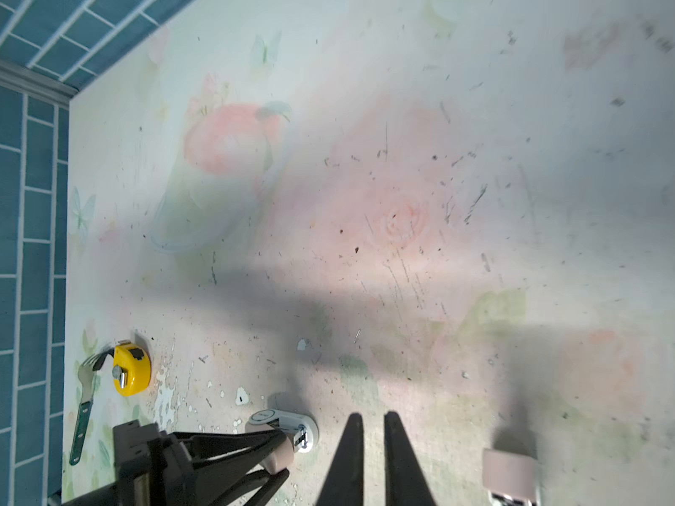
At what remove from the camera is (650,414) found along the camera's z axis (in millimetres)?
133

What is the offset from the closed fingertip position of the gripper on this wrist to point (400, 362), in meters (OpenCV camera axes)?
(0.040, 0.026, 0.123)

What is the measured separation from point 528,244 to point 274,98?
27.4cm

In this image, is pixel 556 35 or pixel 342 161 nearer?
pixel 556 35

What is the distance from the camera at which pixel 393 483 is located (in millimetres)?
63

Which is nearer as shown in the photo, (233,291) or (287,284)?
(287,284)

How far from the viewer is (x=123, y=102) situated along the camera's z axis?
1.633 ft

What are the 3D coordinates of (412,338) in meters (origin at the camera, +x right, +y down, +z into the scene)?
(0.058, 0.062, 0.210)

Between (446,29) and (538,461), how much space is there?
0.939 feet

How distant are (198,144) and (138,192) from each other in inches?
5.75

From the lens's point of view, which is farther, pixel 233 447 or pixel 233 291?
pixel 233 291

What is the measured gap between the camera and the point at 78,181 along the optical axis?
0.582 m

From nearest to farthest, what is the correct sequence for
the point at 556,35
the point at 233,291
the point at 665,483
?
1. the point at 665,483
2. the point at 556,35
3. the point at 233,291

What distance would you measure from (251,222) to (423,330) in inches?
8.22

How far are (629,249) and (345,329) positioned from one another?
197mm

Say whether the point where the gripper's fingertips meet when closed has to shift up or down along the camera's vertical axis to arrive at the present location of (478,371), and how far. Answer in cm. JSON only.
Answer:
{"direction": "down", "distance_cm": 2.2}

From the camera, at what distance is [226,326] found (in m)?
0.330

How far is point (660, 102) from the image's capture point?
0.462 feet

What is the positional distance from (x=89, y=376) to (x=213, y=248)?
1.097ft

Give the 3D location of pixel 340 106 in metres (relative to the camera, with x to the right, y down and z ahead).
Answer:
(0.004, -0.122, 0.262)

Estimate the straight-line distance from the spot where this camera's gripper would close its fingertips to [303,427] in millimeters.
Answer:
184

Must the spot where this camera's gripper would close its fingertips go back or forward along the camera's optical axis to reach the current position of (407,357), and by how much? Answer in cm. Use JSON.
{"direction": "forward", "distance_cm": 12.0}

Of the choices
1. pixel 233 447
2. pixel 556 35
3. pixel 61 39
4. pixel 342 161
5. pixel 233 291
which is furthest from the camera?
pixel 61 39

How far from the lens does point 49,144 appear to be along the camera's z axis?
642 millimetres

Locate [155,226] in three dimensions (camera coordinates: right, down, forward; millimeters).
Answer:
(-246, -32, 425)

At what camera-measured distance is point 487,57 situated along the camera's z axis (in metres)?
0.194

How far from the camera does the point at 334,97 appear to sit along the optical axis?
26.7cm
